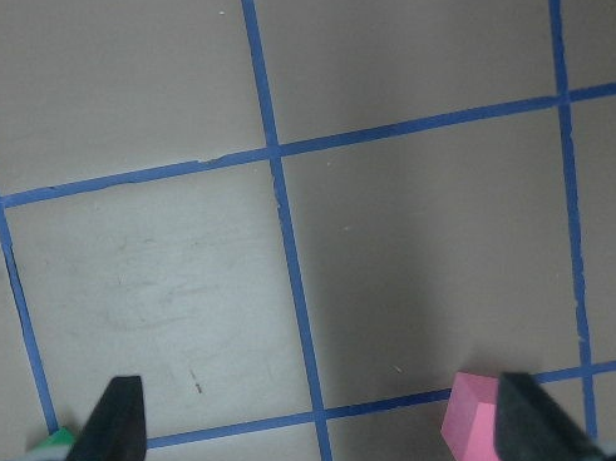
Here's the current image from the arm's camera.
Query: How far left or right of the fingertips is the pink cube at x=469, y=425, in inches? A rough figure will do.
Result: It's 5 in to the right.
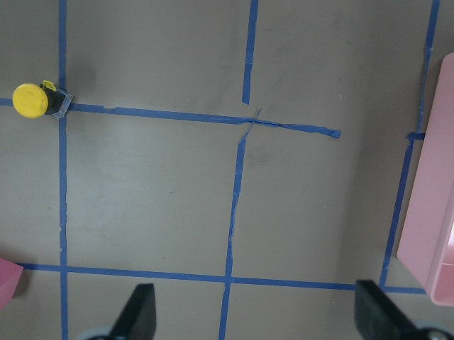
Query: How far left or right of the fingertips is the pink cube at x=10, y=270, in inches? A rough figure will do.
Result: It's 13 in to the left.
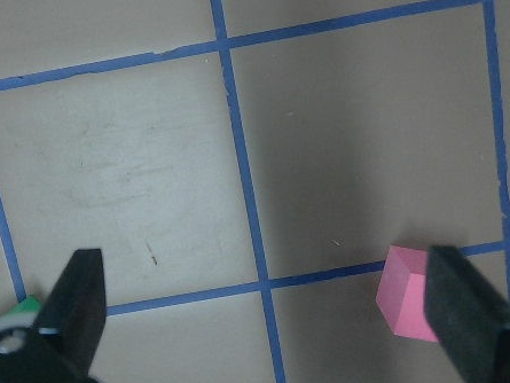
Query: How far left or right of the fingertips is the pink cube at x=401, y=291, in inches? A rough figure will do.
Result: It's 5 in to the right.
